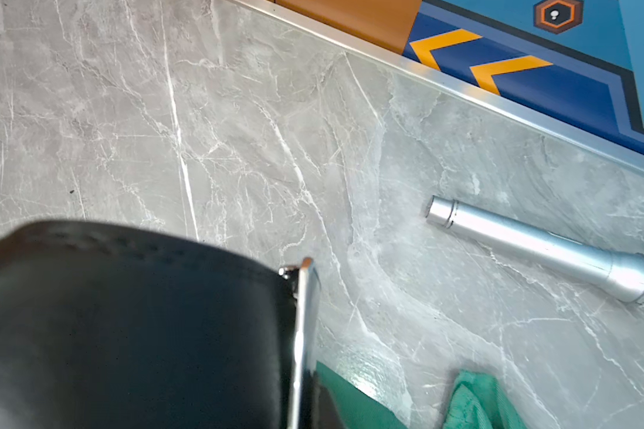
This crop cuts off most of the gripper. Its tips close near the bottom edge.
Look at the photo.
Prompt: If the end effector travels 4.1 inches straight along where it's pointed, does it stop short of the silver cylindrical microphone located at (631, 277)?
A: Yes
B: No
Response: A

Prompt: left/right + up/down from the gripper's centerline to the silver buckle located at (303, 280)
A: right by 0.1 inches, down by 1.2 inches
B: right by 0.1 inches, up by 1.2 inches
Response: B

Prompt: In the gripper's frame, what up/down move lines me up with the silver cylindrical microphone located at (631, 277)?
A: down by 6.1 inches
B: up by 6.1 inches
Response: A

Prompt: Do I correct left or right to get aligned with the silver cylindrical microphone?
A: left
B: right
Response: B

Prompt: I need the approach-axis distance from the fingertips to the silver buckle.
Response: 0.3 inches

